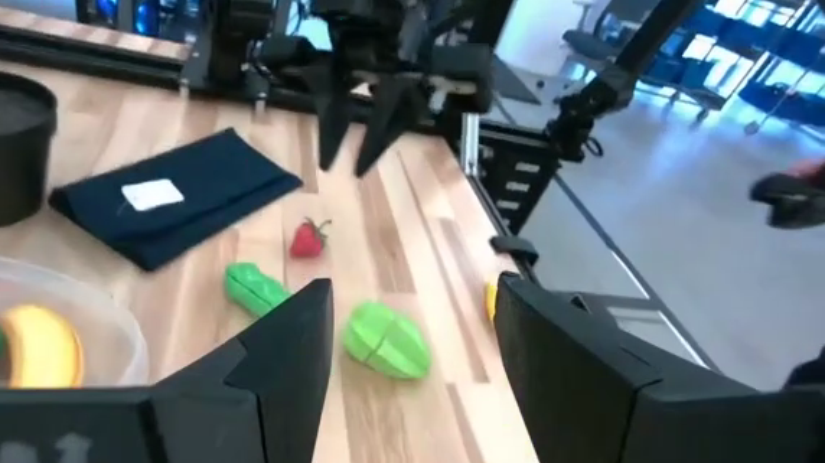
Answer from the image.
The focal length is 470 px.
Euclidean distance to the small red strawberry located at (312,240) from fingertips (inches) ... 14
